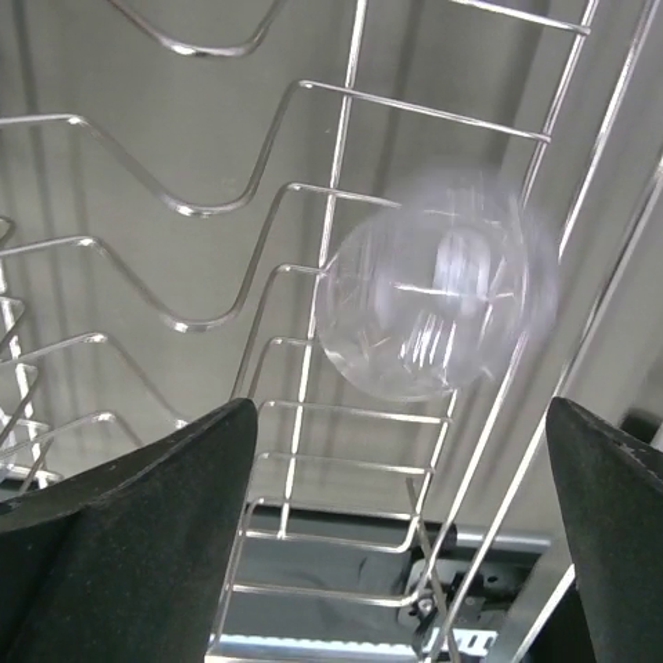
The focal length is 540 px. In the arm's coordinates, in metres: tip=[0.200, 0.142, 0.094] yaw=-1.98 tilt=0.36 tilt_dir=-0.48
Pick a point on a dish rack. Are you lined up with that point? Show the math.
Dish rack: at (24, 438)
Where the gripper would land: (396, 284)
Gap right in the image ≈ -0.172 m
Gap up in the image ≈ -0.074 m
Image right, in the arm's axes = (cos(yaw), sin(yaw)) = (cos(-1.98), sin(-1.98)) = (-0.398, -0.917)
Image up, in the arm's axes = (-sin(yaw), cos(yaw)) = (0.917, -0.398)
Move = gap right · image right + gap up · image up = -0.172 · (-0.398, -0.917) + (-0.074) · (0.917, -0.398) = (0.001, 0.187) m
Goal = tip + move = (0.200, 0.142) + (0.001, 0.187) = (0.201, 0.329) m
Distance to move = √(0.001² + 0.187²) = 0.187 m
Lined up (within 0.02 m)? 0.187 ≥ 0.02, so no
